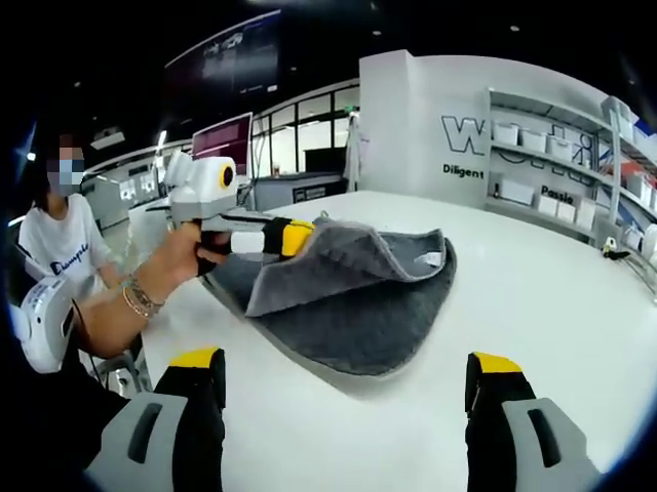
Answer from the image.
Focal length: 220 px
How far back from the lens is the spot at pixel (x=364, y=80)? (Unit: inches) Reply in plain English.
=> Depth: 88.1 in.
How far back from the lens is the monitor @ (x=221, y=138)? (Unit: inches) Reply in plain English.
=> Depth: 24.4 in.
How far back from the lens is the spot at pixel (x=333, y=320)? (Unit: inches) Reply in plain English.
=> Depth: 9.4 in.
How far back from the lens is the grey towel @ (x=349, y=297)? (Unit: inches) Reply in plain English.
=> Depth: 11.0 in.
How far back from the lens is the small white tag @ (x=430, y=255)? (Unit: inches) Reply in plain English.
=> Depth: 14.0 in.
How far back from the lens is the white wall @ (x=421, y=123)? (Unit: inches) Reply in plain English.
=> Depth: 86.7 in.
